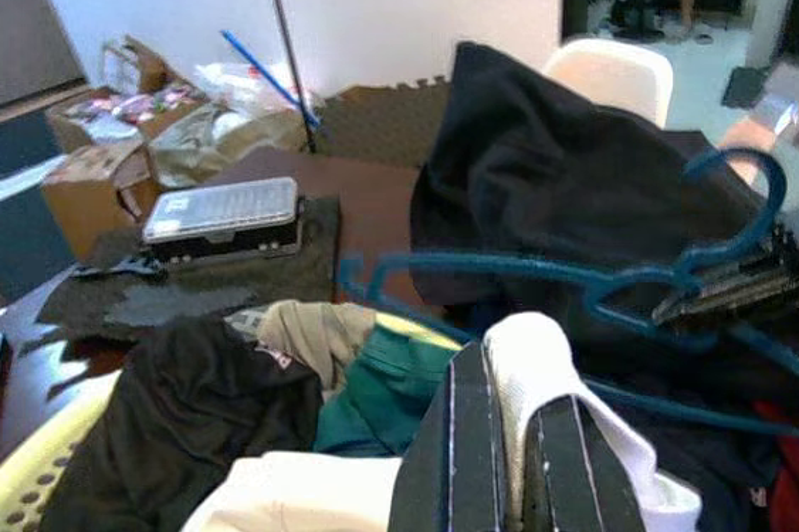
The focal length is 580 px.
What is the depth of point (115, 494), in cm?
34.4
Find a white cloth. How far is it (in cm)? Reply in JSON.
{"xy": [528, 352], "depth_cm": 9.4}
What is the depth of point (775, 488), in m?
0.398
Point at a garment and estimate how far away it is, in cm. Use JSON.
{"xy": [322, 335], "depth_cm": 40.7}
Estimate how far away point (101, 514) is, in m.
0.336
